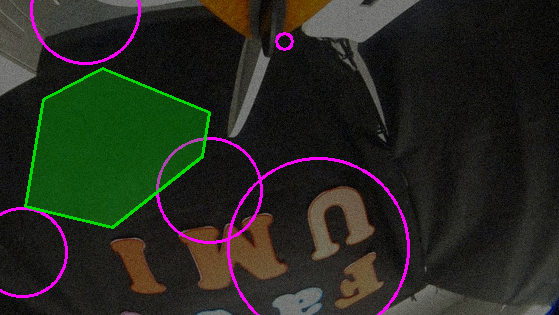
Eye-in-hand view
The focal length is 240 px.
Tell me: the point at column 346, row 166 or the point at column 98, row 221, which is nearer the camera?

the point at column 98, row 221

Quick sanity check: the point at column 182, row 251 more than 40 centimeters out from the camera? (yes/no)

yes

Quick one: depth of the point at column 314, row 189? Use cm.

112.7 centimeters

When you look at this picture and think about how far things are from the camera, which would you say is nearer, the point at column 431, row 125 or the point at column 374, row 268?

the point at column 431, row 125

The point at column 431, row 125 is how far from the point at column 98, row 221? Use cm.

155.5 centimeters

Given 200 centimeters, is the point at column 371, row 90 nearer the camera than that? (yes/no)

yes

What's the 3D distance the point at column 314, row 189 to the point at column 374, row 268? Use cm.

64.1 centimeters

